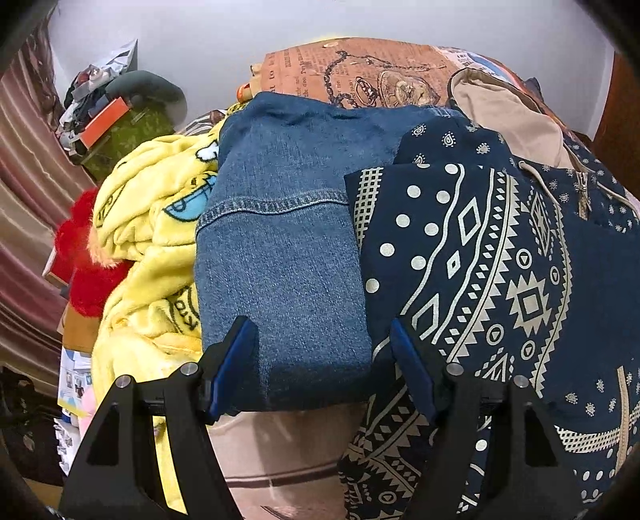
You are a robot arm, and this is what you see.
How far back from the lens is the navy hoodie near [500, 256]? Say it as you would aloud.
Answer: four inches
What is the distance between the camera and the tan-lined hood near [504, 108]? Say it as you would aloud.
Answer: nine inches
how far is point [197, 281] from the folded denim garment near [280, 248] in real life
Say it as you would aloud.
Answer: two inches
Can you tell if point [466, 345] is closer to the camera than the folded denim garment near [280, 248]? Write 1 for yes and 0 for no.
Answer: 1
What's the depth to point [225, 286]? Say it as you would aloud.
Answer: five inches
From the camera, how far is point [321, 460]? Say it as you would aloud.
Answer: five inches
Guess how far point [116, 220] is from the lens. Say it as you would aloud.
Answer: nine inches
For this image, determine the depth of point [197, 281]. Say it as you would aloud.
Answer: six inches
